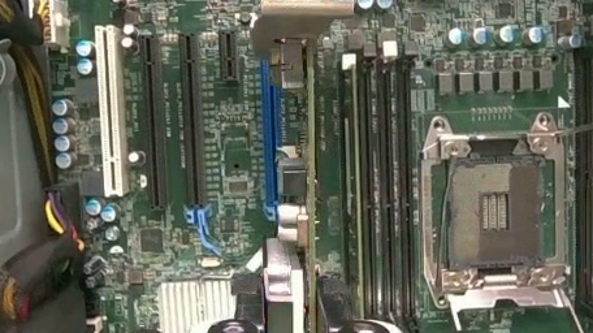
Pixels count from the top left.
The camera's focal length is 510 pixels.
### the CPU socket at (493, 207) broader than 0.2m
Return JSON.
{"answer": false}

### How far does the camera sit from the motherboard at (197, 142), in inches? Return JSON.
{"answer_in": 10.4}

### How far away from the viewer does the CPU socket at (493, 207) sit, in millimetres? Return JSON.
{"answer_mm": 272}

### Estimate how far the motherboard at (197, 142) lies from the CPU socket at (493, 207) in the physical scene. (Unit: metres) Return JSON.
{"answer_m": 0.161}

